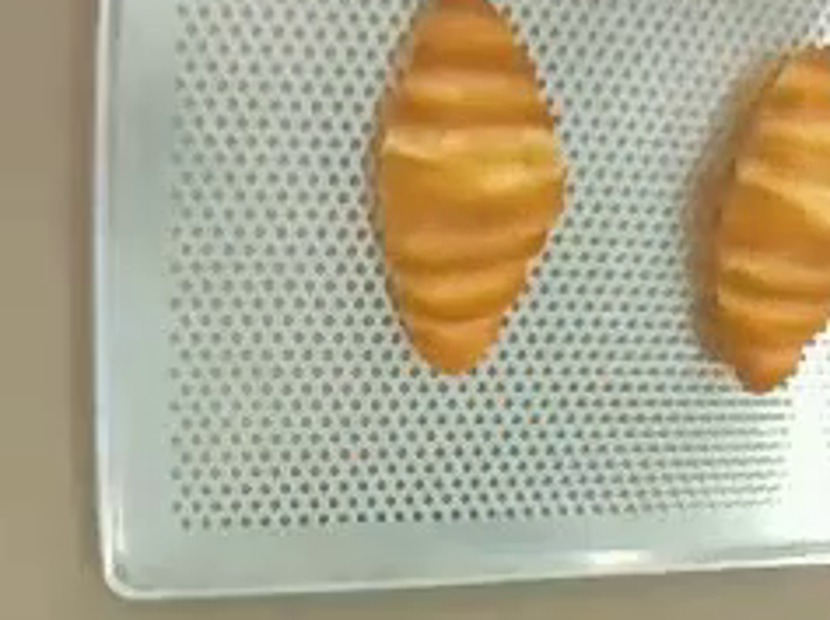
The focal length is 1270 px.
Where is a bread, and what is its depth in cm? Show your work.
Pixel: (471, 180)
Edge pixels: (377, 184), (563, 174)
Span in pixels = sqrt((563 - 377)**2 + (184 - 174)**2) = 186 px
Real span ~ 6.9 cm
Depth = focal length * real span / span in pixels = 1270 * 6.9 / 186 = 47.1 cm
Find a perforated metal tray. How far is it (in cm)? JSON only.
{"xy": [281, 450], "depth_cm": 51.2}
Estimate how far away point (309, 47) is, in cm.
46.3
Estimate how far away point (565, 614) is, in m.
0.58
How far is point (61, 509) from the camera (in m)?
0.50
